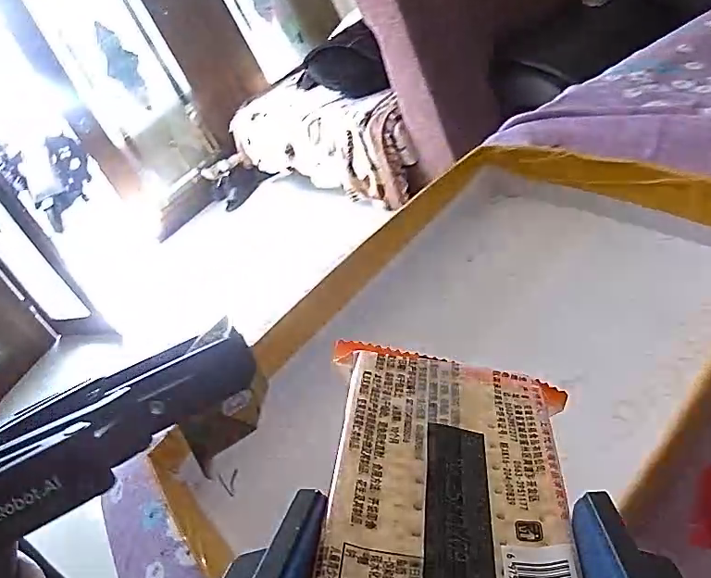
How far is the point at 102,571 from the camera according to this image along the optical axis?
1.475 m

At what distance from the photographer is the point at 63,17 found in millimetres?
2476

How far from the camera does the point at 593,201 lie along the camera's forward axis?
0.353 m

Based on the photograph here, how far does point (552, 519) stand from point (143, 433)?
0.404 feet

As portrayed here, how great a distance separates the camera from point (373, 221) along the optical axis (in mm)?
2123

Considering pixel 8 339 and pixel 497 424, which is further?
pixel 8 339

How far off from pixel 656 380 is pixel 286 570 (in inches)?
8.76

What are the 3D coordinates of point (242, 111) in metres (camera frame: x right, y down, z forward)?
(-0.586, -0.890, 2.738)

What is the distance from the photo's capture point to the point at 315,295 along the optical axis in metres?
0.361

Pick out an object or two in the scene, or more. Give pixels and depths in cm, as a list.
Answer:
- cracker pack (454,534): 10.3 cm

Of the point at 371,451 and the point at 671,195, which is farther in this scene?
the point at 671,195

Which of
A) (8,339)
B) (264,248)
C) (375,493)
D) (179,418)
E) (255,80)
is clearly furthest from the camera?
(255,80)

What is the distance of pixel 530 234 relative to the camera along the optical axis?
36.8cm

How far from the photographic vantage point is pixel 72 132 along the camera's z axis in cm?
273.5

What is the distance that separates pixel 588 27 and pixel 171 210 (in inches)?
97.16

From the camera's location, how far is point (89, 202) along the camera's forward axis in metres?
2.906

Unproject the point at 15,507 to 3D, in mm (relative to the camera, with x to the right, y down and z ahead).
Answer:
(-95, 54, 126)

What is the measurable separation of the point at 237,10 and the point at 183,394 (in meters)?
3.331
